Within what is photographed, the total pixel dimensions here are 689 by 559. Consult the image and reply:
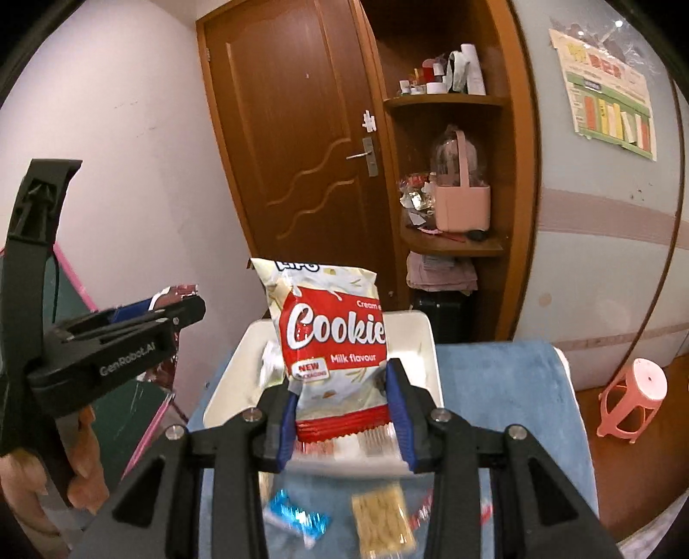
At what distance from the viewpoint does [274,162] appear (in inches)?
47.44

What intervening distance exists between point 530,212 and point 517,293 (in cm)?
24.1

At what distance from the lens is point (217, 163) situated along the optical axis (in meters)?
1.19

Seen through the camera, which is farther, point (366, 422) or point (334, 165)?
point (334, 165)

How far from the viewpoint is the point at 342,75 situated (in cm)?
88.0

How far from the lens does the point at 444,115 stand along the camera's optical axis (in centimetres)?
87.6

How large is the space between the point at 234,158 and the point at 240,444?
1.52m

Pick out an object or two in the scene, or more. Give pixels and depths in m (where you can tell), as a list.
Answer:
- wooden door [301,150]: 1.146 m
- blue packet [297,516]: 0.234 m
- pink stool [633,400]
- white bin [420,339]: 0.434 m
- blue table cover [499,387]: 0.354 m
- white-and-red Cookie bag [331,336]: 0.103 m

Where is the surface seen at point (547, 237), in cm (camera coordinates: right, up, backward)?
(53.7, 15.6, -53.2)

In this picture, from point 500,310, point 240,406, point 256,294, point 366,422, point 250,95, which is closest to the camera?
point 366,422

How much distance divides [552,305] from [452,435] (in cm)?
84.8

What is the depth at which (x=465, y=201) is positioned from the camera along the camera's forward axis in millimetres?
686

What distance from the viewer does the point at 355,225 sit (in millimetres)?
1329

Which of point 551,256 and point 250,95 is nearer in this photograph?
point 551,256

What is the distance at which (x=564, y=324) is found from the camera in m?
0.67

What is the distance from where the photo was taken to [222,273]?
1.31 meters

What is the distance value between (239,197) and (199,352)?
2.874ft

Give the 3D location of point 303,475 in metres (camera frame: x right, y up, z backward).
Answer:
(-0.058, -0.250, -0.302)
